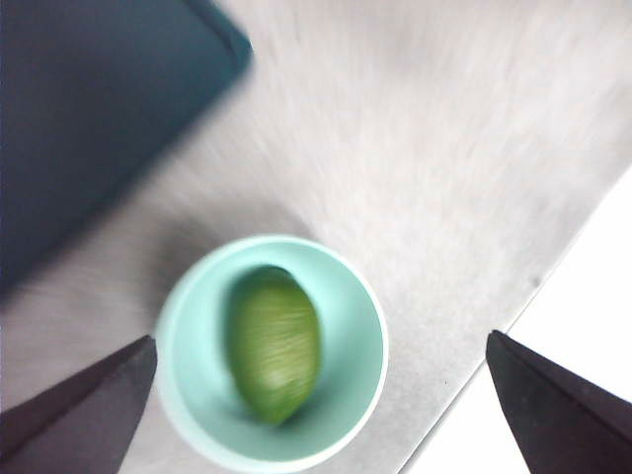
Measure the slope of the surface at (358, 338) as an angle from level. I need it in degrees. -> 59
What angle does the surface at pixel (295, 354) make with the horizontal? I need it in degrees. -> 10
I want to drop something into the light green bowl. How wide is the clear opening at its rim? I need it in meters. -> 0.112
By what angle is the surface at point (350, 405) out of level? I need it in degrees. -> 68
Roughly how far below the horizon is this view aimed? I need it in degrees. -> 77
